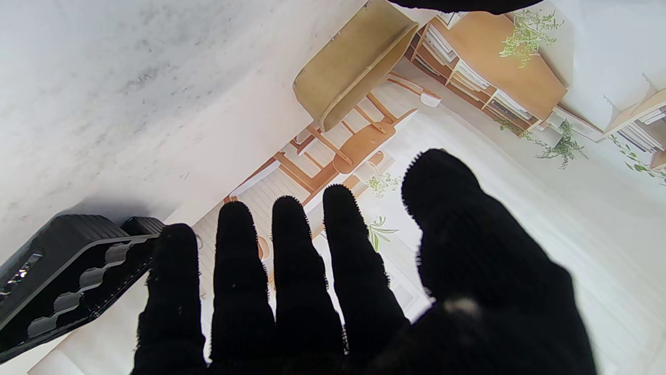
Question: How far is point (x=43, y=218) away from point (x=602, y=40) (inches)?
Answer: 46.0

Question: For my depth test, please say which of point (x=235, y=103) and point (x=110, y=140) is the farther object.
Answer: point (x=235, y=103)

Question: Farther one, point (x=43, y=218) or point (x=602, y=40)?
Answer: point (x=602, y=40)

Question: How far would I have to move to get from point (x=110, y=140) to point (x=219, y=190) in a straight line (inches)?
Answer: 10.0

